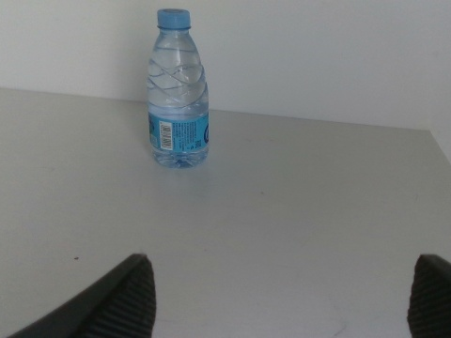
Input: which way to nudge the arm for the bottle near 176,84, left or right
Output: Horizontally, the bottle near 176,84 is offset from the gripper to the left.
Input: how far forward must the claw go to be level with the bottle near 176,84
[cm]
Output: The along-axis distance from the fingertips to the bottle near 176,84 works out to 35 centimetres.
